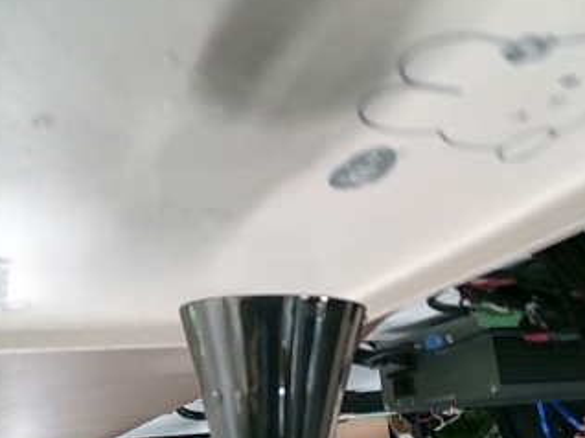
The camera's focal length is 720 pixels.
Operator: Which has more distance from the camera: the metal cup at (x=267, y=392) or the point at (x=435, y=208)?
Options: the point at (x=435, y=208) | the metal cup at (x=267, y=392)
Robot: the point at (x=435, y=208)
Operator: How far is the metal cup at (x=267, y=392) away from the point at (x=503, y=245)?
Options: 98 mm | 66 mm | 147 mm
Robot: 147 mm
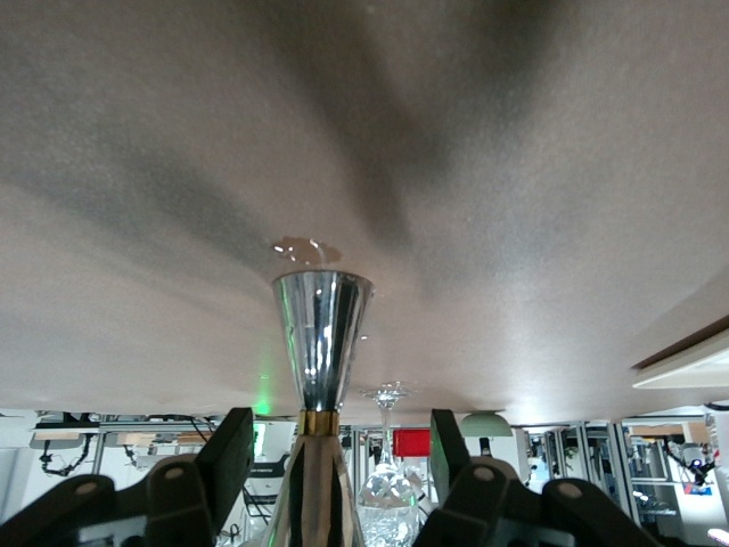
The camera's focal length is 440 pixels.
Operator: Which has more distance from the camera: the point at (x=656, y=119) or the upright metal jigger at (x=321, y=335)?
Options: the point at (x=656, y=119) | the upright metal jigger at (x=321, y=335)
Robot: the upright metal jigger at (x=321, y=335)
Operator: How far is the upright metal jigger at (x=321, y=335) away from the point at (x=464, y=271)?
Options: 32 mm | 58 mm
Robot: 58 mm
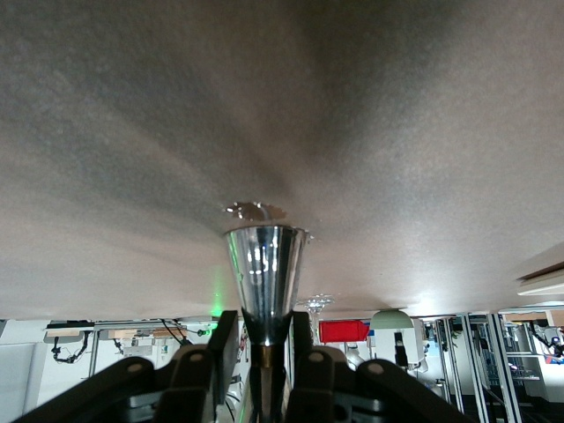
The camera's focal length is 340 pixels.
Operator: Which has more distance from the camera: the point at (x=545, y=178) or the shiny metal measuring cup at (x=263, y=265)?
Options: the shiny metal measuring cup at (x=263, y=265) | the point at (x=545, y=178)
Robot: the shiny metal measuring cup at (x=263, y=265)
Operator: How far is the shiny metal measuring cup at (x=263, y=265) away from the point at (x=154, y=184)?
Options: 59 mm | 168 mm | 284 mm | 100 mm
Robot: 59 mm
